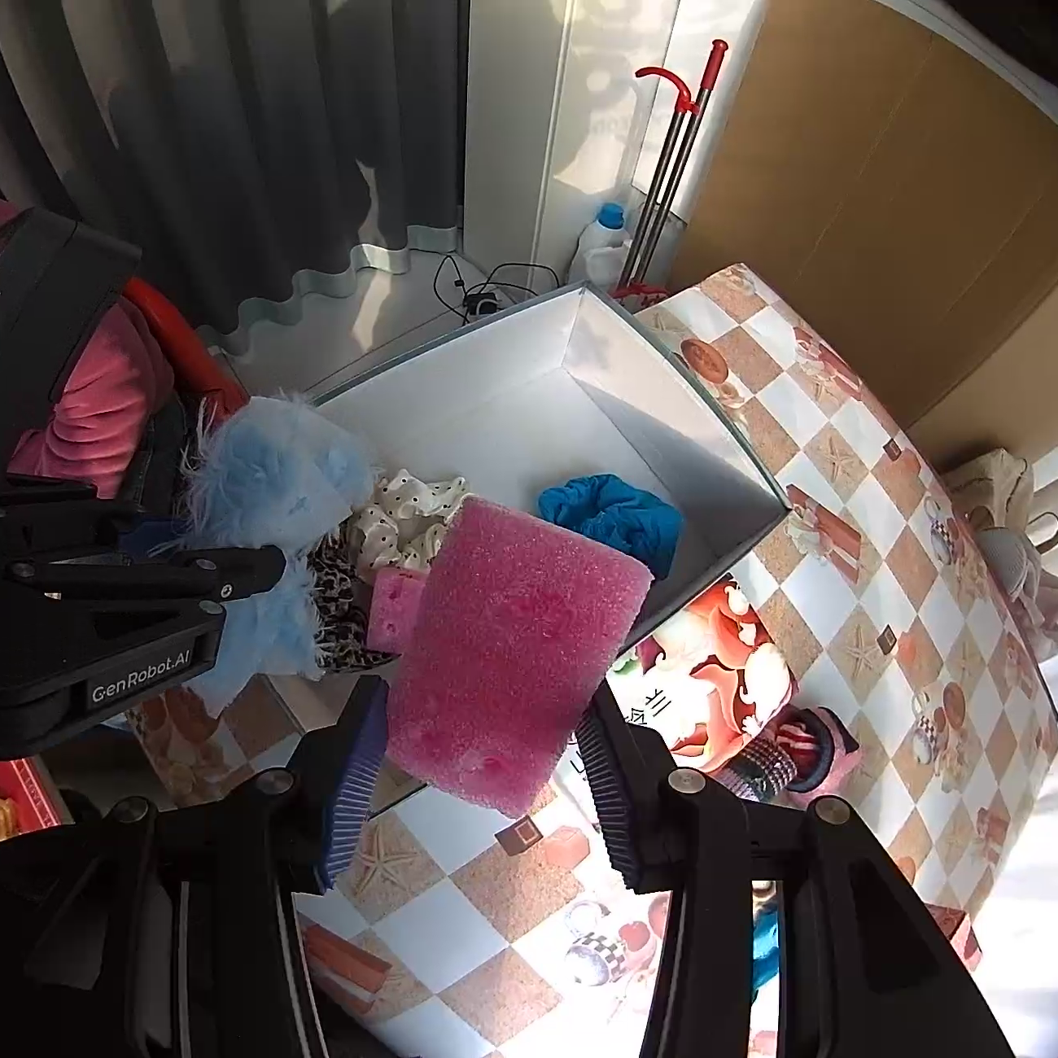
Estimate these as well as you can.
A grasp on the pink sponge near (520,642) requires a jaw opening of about 4.1 cm.
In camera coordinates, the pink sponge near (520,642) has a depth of 10.3 cm.
